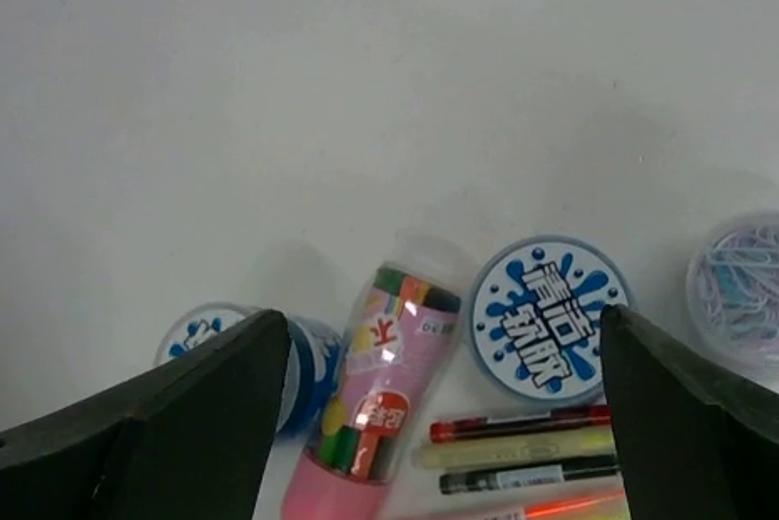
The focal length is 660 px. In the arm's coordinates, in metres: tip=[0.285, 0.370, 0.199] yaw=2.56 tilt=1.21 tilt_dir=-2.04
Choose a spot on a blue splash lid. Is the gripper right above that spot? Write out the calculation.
Blue splash lid: pixel (539, 298)
Where the gripper would land: (534, 371)
Gap right in the picture ≈ 0.003 m
Gap up in the picture ≈ 0.026 m
Picture right, in the arm's axes = (cos(yaw), sin(yaw)) = (cos(2.56), sin(2.56)) = (-0.836, 0.549)
Picture up, in the arm's axes = (-sin(yaw), cos(yaw)) = (-0.549, -0.836)
Move = gap right × picture right + gap up × picture up = 0.003 × (-0.836, 0.549) + 0.026 × (-0.549, -0.836) = (-0.017, -0.020) m
Goal = tip + move = (0.285, 0.370) + (-0.017, -0.020) = (0.268, 0.350) m
Distance to move = √((-0.017)² + (-0.020)²) = 0.026 m
Lined up (within 0.02 m)? 0.026 ≥ 0.02, so no
